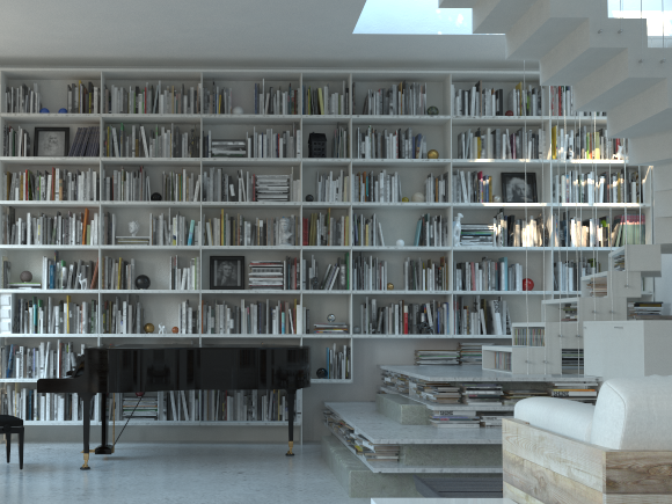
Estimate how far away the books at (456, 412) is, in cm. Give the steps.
Endpoints: (431, 412), (476, 413)
Physical size: about 28.3 cm
Apparent size = sqrt((476 - 431)^2 + (413 - 412)^2) = 45 px
Focal length: about 1030 px
Depth = focal length * physical size / apparent size = 1030 * 28.3 / 45 = 647.8 cm
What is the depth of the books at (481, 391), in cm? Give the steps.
Endpoints: (464, 391), (502, 391)
Physical size: about 25.1 cm
Apparent size = 502 - 464 = 38 px
Depth = focal length * physical size / apparent size = 1030 * 25.1 / 38 = 680.3 cm
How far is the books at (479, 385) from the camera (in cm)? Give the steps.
Endpoints: (462, 385), (501, 385)
Physical size: about 25.8 cm
Apparent size = 501 - 462 = 39 px
Depth = focal length * physical size / apparent size = 1030 * 25.8 / 39 = 681.4 cm
